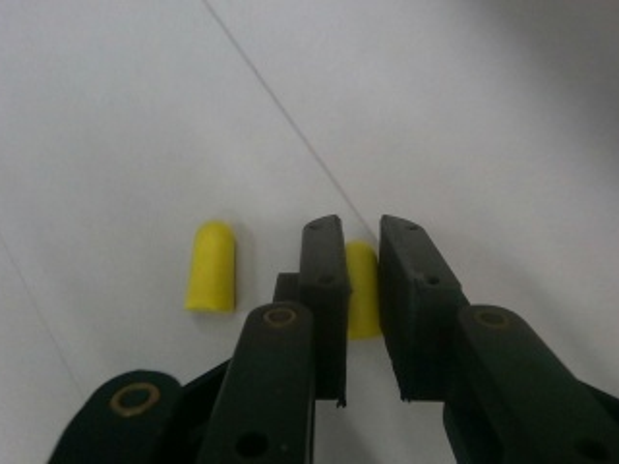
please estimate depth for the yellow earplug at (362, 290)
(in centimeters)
9.1 centimeters
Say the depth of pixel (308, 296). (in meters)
0.076 meters
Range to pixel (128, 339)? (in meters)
0.120 meters
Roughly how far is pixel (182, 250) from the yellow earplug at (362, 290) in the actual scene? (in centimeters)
5.9 centimeters
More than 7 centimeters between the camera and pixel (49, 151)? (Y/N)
Y
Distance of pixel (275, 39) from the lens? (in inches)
5.3 inches
